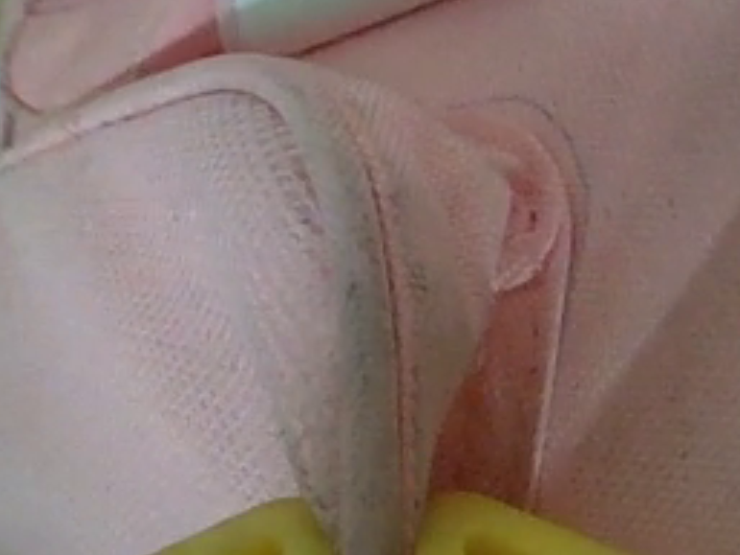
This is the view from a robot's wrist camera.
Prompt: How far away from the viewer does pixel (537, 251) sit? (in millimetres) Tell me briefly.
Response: The distance from the camera to pixel (537, 251) is 120 mm.

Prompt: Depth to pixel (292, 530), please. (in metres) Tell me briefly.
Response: The z-distance from the camera to pixel (292, 530) is 0.086 m.

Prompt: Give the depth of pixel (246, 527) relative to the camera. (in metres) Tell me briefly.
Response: In camera coordinates, pixel (246, 527) has a depth of 0.087 m.

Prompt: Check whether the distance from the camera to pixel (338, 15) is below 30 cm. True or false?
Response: true

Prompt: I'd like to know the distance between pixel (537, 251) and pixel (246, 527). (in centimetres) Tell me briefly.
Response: From pixel (537, 251) to pixel (246, 527) it is 4.8 cm.

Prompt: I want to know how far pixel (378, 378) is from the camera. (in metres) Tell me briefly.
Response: From the viewpoint of this photo, pixel (378, 378) is 0.090 m away.

